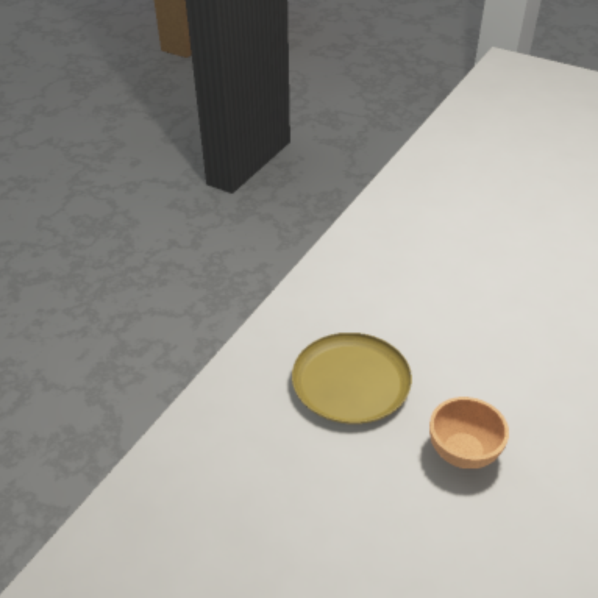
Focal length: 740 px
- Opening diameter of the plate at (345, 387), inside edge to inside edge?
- 14.5 centimeters
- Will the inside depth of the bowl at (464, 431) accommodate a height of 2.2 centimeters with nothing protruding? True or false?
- true
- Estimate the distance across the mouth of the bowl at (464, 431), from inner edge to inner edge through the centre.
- 7.9 centimeters
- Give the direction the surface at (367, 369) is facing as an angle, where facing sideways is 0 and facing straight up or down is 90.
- 90 degrees
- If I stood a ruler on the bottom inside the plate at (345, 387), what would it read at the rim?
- 1.2 centimeters
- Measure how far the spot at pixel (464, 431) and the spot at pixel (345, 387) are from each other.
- 15.3 centimeters
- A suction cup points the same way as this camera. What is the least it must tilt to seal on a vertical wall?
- 42 degrees
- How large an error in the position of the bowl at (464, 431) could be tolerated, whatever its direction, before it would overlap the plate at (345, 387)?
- 4.8 centimeters
